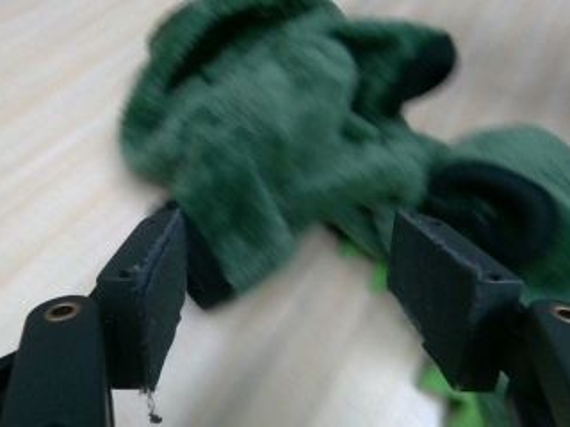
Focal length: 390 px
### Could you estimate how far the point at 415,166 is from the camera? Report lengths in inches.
Around 6.0 inches.

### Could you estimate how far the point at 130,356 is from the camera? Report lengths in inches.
Around 2.7 inches.

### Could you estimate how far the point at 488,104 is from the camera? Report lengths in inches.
Around 9.9 inches.

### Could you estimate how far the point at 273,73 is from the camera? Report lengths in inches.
Around 6.4 inches.

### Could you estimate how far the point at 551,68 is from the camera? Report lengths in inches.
Around 10.9 inches.

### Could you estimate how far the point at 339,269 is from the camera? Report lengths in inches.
Around 7.1 inches.

